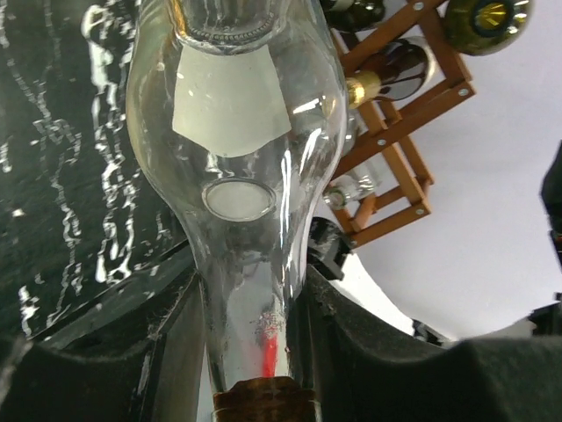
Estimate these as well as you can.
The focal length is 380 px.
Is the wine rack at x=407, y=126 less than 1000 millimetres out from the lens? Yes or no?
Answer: Yes.
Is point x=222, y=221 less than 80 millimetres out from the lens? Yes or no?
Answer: No.
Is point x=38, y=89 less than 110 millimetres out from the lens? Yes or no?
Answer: No.
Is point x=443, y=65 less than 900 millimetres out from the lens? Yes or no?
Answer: Yes.
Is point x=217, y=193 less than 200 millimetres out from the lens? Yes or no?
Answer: Yes.
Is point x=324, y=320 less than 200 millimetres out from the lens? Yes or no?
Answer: Yes.
